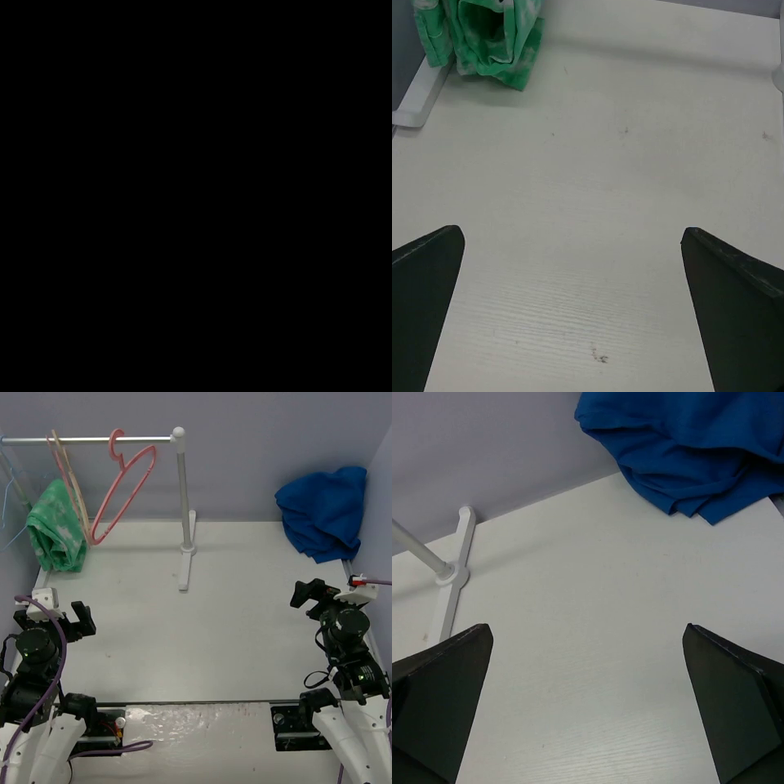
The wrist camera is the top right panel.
- What's the camera depth reading for the table at <572, 238> (m)? Roughly is fine.
- approximately 0.41m
- How far away from the viewer does the spot at pixel <428, 389> sit (m)? Roughly is fine.
- approximately 0.34m
- How far do you reckon the spot at pixel <567, 181> is from the table at <572, 238> (m)? Roughly is fine.
- approximately 0.07m
- Depth to the spot at pixel <461, 273>, please. Give it in m. Roughly is fine.
- approximately 0.39m
- how far away is the spot at pixel <652, 211> from the spot at pixel <441, 156>
Give it in m. Roughly is fine.
- approximately 0.26m
- is the spot at pixel <666, 72> nearer to camera compared to the spot at pixel <567, 181>
- no
